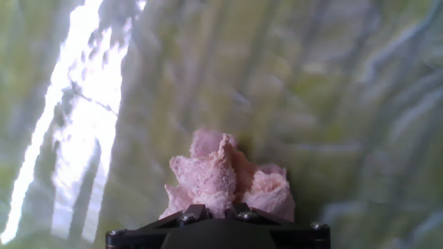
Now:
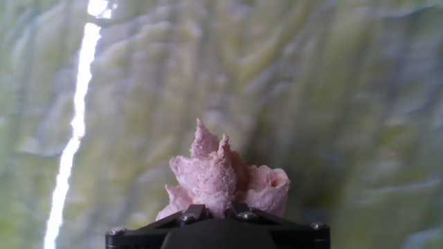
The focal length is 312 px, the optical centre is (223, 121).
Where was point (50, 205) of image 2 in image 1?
out of view
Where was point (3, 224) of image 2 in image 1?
out of view
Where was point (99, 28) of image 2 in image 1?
out of view
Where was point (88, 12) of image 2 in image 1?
out of view
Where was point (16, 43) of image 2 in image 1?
out of view
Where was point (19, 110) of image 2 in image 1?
out of view
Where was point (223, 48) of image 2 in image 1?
out of view
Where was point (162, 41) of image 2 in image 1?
out of view
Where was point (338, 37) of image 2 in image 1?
out of view
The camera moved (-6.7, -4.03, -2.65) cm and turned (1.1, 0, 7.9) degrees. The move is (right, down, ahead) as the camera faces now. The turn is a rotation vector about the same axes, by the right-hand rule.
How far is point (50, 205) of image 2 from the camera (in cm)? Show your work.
In image 1: out of view, so can't triangulate
Estimated depth ≈ 37.8 cm
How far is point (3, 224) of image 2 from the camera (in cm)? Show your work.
In image 1: out of view, so can't triangulate
Estimated depth ≈ 39.0 cm
